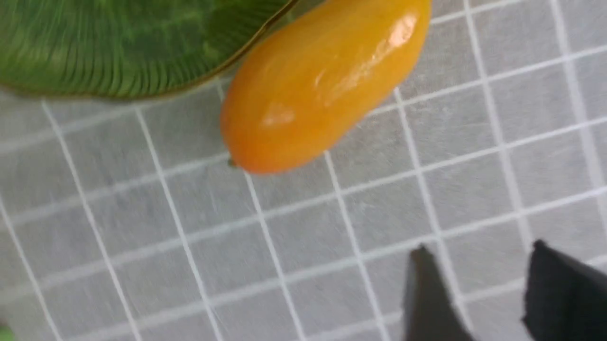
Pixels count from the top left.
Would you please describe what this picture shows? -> A glossy orange, mango-like object rests on a grey surface with a grid of pale lines, next to a green, leaf-like dish, with the dark gripper tips blurred at the bottom right.
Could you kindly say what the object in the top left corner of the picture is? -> It is a green, ribbed object with a curved rim that looks like a leaf-shaped dish.
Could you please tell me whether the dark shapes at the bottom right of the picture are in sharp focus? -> No, the dark shapes at the bottom right look blurry.
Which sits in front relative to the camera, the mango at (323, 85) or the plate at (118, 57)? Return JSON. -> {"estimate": "mango"}
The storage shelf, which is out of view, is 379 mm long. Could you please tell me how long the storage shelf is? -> The storage shelf is 379 mm long.
